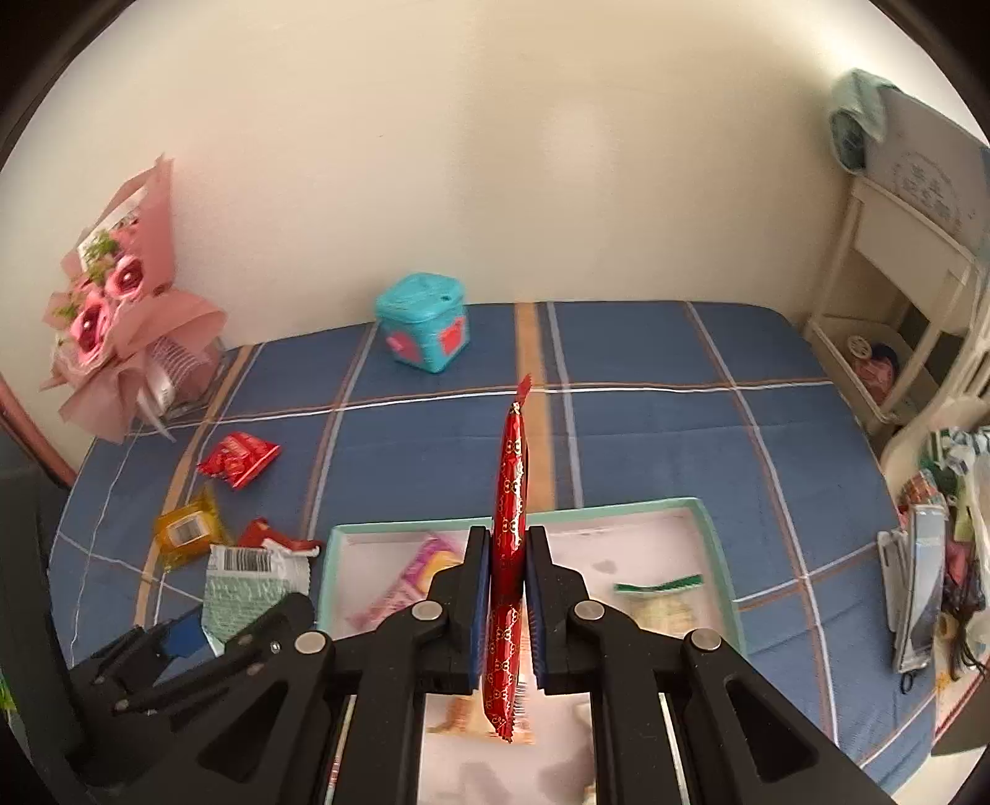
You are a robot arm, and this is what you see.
Could you tell me how far apart the long red packet @ 509,533 and the teal box @ 424,332 really are? Measure in cm.

Approximately 30.5 cm.

More than 5 cm wide: is that true of the teal box @ 424,332? Reply YES or NO.

YES.

what depth is the tray @ 708,535 at
Measure in cm.

Approximately 25.4 cm.

What's the distance to the teal box @ 424,332 from the camera position? Measure in cm.

Approximately 36.9 cm.

